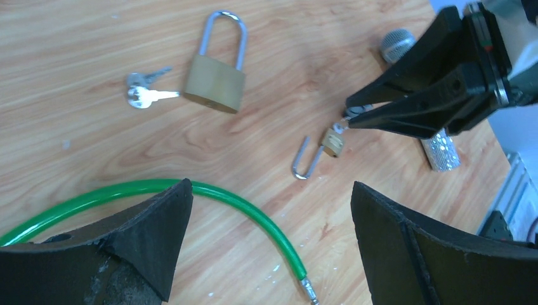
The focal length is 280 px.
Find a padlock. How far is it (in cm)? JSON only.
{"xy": [333, 142], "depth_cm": 34.1}
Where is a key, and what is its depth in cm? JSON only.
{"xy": [143, 96], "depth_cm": 24.8}
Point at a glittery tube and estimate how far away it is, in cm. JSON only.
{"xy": [439, 149], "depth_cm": 42.4}
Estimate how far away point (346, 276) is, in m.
0.324
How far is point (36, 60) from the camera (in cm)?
21.6
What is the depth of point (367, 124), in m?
0.267
